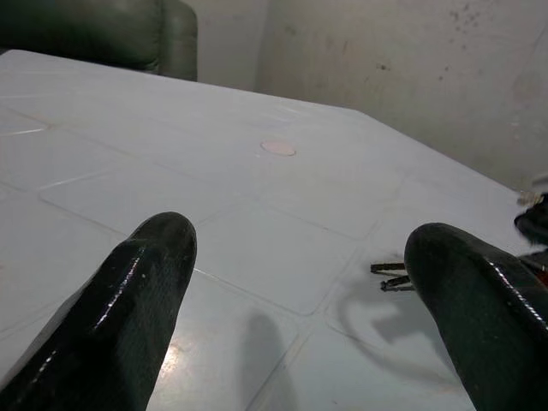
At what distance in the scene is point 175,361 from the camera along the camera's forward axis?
164mm

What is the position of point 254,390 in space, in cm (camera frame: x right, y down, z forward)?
(-1.1, 8.7, 16.0)

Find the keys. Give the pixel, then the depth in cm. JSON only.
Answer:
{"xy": [396, 280], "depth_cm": 25.4}

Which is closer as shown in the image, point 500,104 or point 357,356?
point 357,356

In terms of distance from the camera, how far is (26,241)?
0.695 feet

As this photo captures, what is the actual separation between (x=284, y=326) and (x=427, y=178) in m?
0.399

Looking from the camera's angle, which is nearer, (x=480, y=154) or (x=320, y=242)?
(x=320, y=242)

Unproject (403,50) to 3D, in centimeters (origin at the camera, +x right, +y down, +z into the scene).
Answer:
(33.4, -40.7, 92.2)

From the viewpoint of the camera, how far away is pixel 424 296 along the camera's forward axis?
94mm

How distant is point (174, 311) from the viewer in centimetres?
8.4

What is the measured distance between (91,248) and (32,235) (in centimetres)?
3.8

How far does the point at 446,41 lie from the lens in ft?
2.774

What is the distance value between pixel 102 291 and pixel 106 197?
0.239 meters

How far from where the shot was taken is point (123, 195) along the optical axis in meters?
0.284

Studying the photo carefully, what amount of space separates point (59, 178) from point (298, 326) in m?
0.229

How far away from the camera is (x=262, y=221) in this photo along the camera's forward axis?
29.7cm

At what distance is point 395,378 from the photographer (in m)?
0.185

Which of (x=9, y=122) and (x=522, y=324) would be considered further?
(x=9, y=122)
